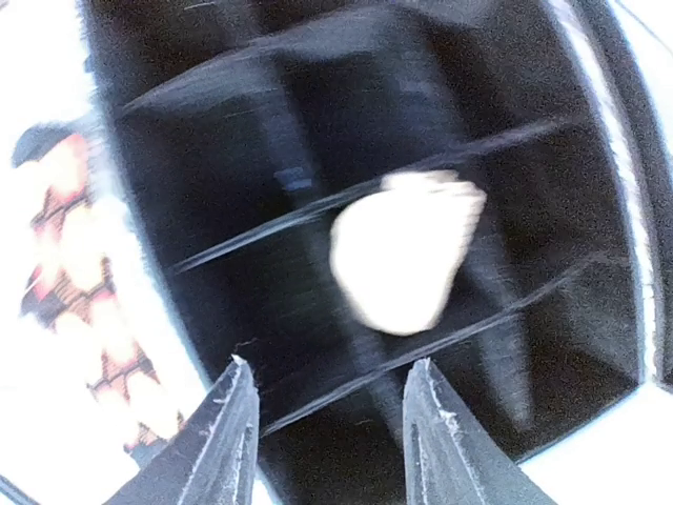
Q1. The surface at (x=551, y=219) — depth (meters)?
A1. 0.182 metres.

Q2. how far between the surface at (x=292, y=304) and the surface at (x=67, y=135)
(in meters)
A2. 0.226 metres.

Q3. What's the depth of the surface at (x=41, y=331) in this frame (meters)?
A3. 0.223 metres.

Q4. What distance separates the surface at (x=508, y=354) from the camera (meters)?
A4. 0.181 metres.

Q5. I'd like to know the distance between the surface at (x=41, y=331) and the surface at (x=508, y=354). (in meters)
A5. 0.337 metres.

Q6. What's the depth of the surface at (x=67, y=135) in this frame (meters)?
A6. 0.226 metres.

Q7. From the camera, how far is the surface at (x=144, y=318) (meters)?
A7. 0.224 metres.

